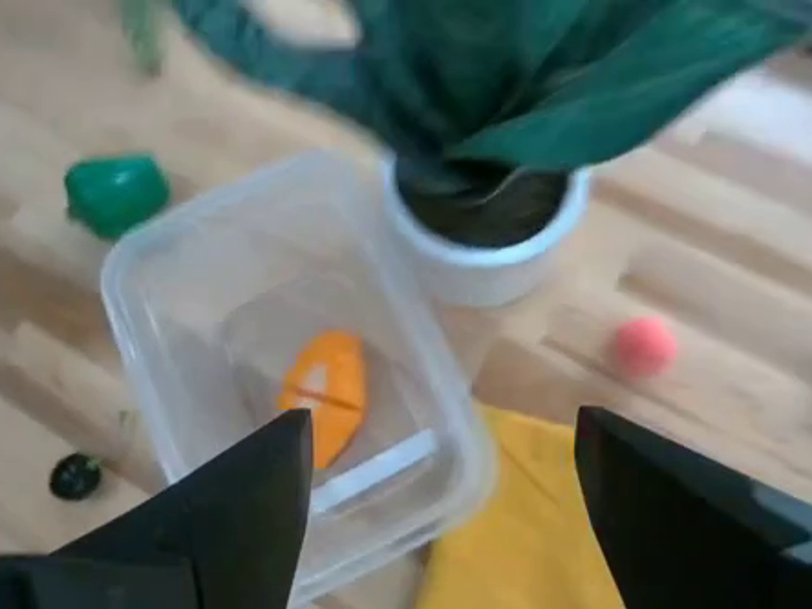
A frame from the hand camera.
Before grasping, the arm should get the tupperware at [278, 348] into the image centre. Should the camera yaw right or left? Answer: Left
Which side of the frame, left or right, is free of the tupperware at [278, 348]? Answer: Right
